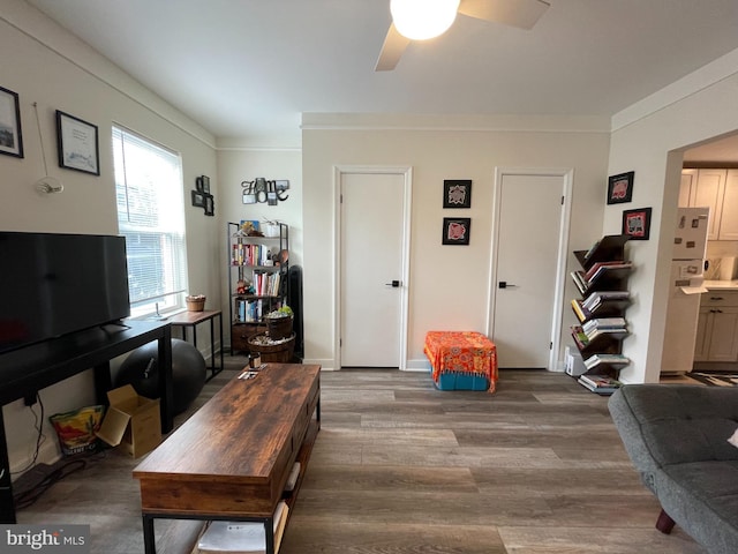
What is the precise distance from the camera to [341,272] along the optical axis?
328cm

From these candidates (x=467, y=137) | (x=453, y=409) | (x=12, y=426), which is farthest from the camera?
(x=467, y=137)

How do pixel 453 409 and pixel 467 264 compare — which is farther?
pixel 467 264

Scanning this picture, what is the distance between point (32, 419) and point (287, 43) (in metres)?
2.67

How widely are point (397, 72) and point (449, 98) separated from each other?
0.66m

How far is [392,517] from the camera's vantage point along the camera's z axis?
155cm

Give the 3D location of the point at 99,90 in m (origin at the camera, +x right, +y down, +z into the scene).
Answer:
(-1.87, -1.29, 2.20)

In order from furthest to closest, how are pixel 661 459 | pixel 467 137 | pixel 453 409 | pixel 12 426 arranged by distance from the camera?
pixel 467 137 > pixel 453 409 > pixel 12 426 > pixel 661 459

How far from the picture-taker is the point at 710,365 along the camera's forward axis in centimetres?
342

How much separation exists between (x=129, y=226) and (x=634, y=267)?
14.2 feet

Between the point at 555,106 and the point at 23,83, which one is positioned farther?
the point at 555,106

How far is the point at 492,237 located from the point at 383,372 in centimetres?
179

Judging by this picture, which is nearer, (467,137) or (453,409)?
(453,409)

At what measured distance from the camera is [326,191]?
10.4 feet

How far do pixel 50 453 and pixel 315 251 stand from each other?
2314 millimetres

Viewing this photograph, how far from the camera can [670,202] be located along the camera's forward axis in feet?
8.43

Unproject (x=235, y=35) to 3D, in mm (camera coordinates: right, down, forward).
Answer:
(-811, -1470, 1931)

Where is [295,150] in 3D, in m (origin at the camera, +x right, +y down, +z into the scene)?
(-0.88, -1.51, 3.80)

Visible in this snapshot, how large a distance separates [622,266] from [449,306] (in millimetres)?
1540

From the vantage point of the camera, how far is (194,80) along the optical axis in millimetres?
2490

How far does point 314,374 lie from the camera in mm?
2096

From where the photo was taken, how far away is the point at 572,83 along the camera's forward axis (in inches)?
97.6

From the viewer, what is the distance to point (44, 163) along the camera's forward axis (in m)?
1.86
